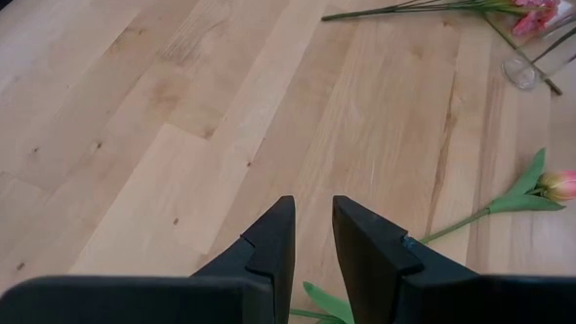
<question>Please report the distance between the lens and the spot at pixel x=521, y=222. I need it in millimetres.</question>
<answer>I'd estimate 346 millimetres.</answer>
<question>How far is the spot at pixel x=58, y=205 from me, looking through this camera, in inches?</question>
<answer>10.3 inches.</answer>
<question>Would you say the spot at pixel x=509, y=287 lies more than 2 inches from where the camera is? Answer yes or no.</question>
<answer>no</answer>
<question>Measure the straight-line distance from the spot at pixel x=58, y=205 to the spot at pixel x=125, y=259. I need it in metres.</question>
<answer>Just about 0.074 metres.</answer>
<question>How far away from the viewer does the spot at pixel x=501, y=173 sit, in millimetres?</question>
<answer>366 millimetres, roughly.</answer>
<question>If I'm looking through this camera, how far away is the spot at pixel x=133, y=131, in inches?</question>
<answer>Depth: 11.7 inches.</answer>
